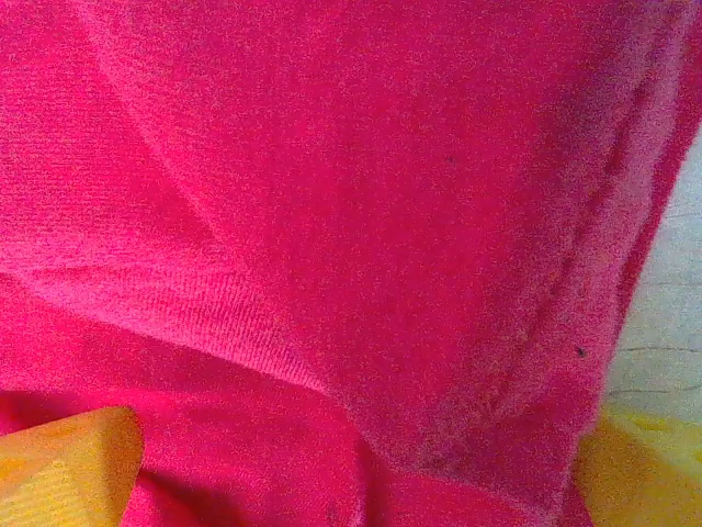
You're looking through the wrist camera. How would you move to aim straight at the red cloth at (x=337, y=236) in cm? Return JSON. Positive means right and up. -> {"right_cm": -0.3, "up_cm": 4.3}
